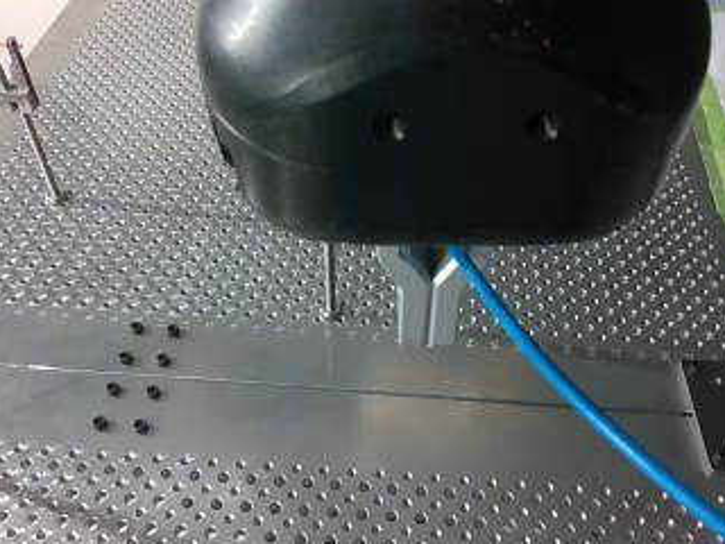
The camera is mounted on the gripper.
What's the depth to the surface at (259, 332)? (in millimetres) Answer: 576 millimetres
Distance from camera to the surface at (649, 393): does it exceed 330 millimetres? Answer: Yes
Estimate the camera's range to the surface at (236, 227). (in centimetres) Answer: 66.2 centimetres
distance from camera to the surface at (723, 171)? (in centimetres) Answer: 73.6 centimetres
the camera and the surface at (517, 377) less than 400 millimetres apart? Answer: No
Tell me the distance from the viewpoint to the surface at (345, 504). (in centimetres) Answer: 47.4 centimetres
